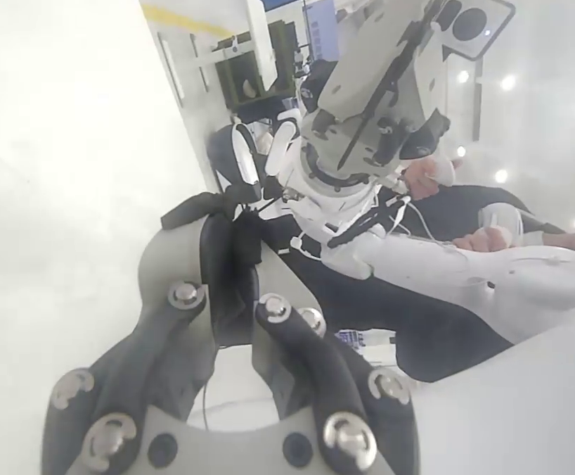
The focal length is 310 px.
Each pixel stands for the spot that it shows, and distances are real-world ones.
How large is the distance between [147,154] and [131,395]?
20.54 inches

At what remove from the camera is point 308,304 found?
9.8 centimetres

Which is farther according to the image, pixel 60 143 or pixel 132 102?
pixel 132 102

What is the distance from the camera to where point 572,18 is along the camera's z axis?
15.148 feet

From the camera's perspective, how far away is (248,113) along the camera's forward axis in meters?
3.17

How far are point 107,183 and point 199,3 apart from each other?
3191 millimetres

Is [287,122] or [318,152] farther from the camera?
[287,122]

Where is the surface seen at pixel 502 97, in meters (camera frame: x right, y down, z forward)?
(3.396, -2.305, 5.671)

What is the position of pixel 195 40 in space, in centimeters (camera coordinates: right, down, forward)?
(-81.2, -171.1, 255.3)

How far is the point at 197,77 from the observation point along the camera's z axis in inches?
98.39

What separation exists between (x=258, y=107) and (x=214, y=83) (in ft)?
1.61

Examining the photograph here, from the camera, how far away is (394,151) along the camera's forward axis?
19.9 cm

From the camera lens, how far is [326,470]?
0.197ft

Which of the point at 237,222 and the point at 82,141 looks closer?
the point at 237,222

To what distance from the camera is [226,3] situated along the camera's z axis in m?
3.60

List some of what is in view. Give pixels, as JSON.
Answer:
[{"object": "held tie", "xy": [248, 237]}]

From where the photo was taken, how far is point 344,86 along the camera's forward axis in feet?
0.52

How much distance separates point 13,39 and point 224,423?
19.39 inches
